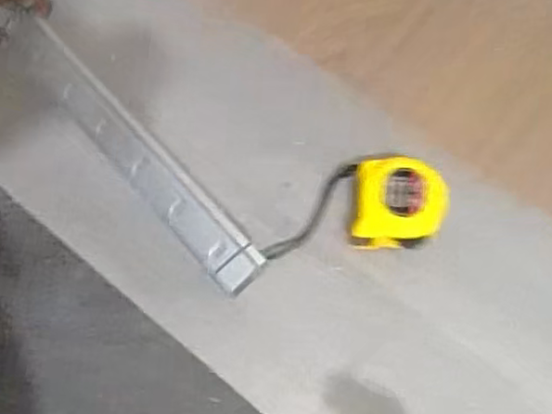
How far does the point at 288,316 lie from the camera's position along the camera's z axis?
582mm

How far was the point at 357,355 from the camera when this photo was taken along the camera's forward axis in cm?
57.3

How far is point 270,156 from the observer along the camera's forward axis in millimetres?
666

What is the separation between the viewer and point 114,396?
1.869 ft

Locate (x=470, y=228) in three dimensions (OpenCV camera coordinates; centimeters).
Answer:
(17.8, 2.0, 61.5)

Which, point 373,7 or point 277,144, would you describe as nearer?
point 277,144

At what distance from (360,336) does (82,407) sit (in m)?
0.248

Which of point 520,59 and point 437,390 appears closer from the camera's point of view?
point 437,390

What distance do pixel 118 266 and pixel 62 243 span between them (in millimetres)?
61

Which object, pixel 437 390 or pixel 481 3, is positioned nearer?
pixel 437 390

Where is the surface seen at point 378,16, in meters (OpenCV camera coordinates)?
(0.112, -0.210, 0.738)

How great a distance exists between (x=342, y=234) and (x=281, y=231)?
0.057m

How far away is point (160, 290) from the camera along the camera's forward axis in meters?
0.595

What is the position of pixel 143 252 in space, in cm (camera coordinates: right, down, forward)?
(-12.2, 4.2, 60.7)

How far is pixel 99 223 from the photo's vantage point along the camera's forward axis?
622 mm

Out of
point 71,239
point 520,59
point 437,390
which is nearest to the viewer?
point 437,390

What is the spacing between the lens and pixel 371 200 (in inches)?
23.05

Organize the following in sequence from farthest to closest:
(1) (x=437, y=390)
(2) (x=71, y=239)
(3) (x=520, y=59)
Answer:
(3) (x=520, y=59) → (2) (x=71, y=239) → (1) (x=437, y=390)

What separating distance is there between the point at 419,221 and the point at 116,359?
0.290 meters

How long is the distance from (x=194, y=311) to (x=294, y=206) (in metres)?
0.137

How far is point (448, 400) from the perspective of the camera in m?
0.557

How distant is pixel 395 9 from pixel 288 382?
1.387 feet

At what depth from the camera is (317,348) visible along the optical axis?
574 mm
